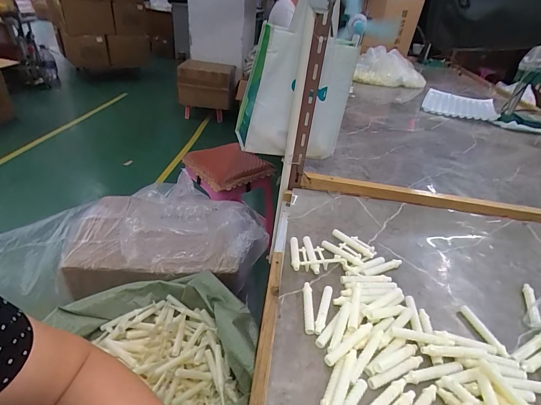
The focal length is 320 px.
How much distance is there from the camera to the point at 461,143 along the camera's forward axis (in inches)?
44.84

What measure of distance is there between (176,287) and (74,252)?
29.7cm

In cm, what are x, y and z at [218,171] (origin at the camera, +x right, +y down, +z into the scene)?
(-24.2, -14.6, 148.1)

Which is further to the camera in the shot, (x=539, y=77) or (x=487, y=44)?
(x=539, y=77)

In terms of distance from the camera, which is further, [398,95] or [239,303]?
[398,95]

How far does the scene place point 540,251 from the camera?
0.714 m

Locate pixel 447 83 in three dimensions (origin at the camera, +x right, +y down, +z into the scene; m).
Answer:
(1.258, -0.848, 2.273)

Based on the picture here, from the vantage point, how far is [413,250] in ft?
2.242

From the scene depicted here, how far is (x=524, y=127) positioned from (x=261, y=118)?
1.199 m

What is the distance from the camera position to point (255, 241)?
3.005ft

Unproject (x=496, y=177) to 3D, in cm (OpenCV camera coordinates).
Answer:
(66.9, -7.5, 94.9)

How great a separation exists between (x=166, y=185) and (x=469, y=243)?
35.55 inches

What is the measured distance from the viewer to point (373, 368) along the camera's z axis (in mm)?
440

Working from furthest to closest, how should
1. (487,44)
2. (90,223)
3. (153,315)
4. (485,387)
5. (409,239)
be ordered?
(90,223), (153,315), (409,239), (487,44), (485,387)

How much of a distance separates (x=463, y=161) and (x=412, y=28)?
1569 millimetres

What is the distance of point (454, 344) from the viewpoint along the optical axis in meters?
0.476

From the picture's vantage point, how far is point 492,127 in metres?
1.329

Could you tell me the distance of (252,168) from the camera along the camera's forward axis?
131.9cm

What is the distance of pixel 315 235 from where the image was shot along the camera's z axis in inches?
27.82

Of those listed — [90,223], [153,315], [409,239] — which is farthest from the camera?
[90,223]

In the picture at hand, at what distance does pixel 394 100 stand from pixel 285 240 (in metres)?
1.315

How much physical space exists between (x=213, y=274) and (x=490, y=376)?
0.617 metres

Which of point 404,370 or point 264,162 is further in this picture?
point 264,162
